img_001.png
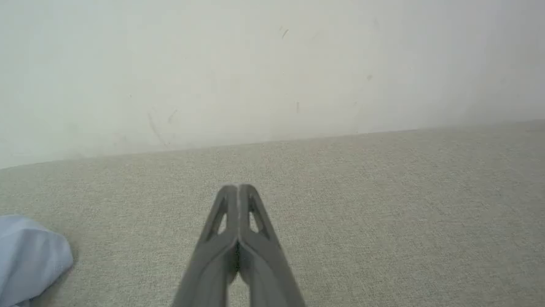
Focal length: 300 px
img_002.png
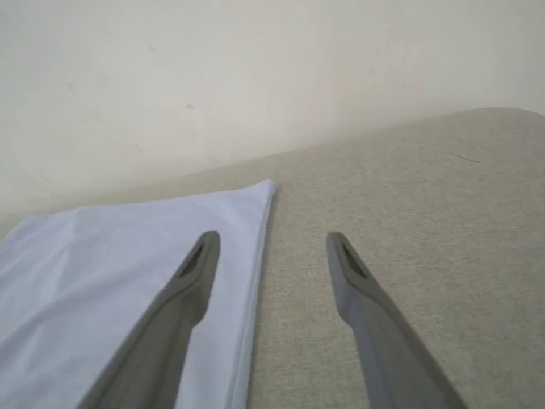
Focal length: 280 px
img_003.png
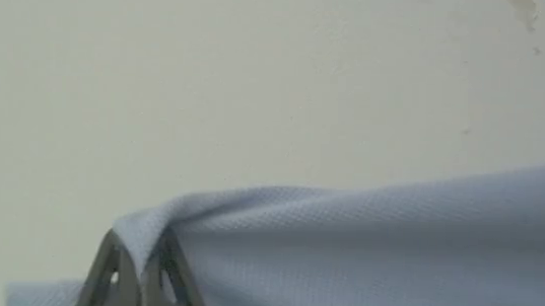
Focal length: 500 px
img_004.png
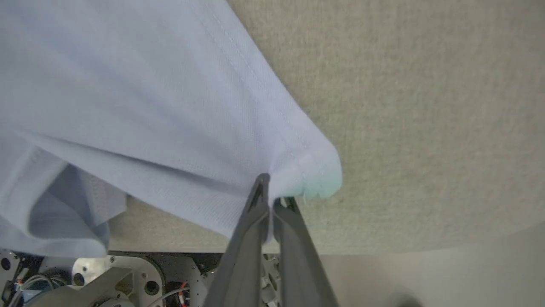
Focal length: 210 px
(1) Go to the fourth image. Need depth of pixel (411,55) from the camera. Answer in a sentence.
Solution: The camera is 11.0 centimeters from pixel (411,55).
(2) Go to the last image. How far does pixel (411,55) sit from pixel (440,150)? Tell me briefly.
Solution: Just about 5.4 centimeters.
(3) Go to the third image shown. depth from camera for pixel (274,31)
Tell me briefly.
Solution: About 35.6 centimeters.
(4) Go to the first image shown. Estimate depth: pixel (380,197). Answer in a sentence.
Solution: It's about 32.4 centimeters away.
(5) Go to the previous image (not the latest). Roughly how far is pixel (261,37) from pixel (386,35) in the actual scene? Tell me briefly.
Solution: approx 8.4 centimeters
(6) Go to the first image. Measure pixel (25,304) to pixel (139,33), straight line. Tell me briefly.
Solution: Straight line: 38.3 centimeters.
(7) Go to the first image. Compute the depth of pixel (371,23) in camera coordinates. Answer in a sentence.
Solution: It's 50.0 centimeters away.
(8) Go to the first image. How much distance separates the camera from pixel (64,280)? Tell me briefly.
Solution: 23.7 centimeters.
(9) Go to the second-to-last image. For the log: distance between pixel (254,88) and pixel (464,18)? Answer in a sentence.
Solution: The distance is about 14.1 centimeters.
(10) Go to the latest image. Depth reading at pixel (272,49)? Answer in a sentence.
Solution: Its depth is about 11.1 centimeters.
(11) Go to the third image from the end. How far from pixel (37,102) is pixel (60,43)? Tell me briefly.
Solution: About 12.2 centimeters apart.
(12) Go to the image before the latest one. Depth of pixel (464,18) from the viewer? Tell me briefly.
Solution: 36.3 centimeters or so.
